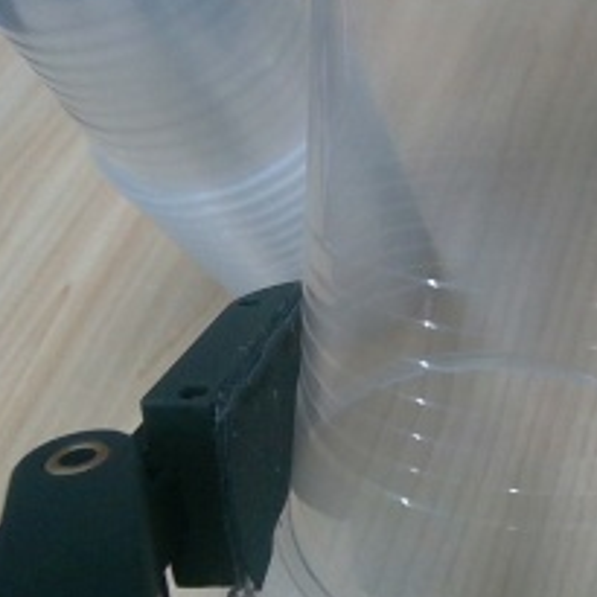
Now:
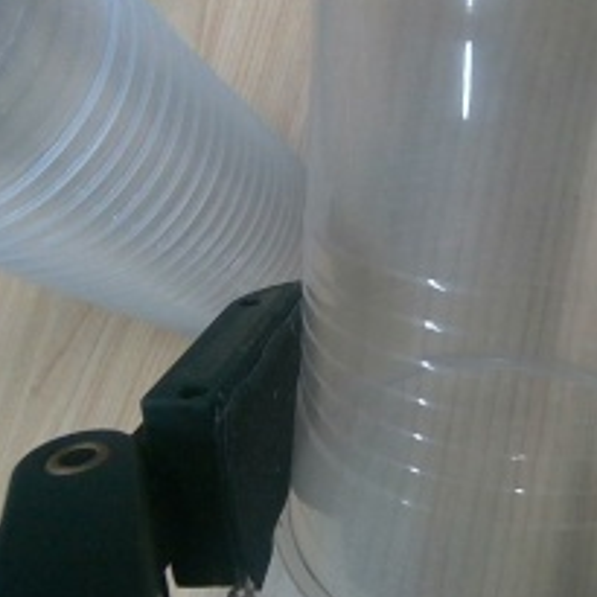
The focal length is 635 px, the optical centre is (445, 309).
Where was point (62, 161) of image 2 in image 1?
[287, 166]
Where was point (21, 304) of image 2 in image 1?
[141, 297]
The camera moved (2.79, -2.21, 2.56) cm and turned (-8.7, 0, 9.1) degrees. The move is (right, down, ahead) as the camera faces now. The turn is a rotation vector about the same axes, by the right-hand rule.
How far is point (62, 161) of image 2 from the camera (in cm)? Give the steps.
Match in image 1: (287, 166)
Lens distortion: small
With the camera's turn undone = (287, 166) rotated by (8.7, 0, -9.1) degrees = (251, 89)
Shift in x = 251 - 62 = 189 px
Pixels from centre = 251 - 445 = -194 px
Depth = (focal length * move right - pixels from centre * move ahead) / shift = (635 * 2.79 - (-194) * 2.56) / 189 = (1771.65 - (-496.64)) / 189 = 2268.29 / 189 = 12.0 cm
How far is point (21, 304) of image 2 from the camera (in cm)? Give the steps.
Match in image 1: (141, 297)
Lens distortion: small
With the camera's turn undone = (141, 297) rotated by (8.7, 0, -9.1) degrees = (133, 249)
Shift in x = 133 - 21 = 112 px
Pixels from centre = 133 - 445 = -312 px
Depth = (focal length * move right - pixels from centre * move ahead) / shift = (635 * 2.79 - (-312) * 2.56) / 112 = (1771.65 - (-798.72)) / 112 = 2570.37 / 112 = 22.9 cm
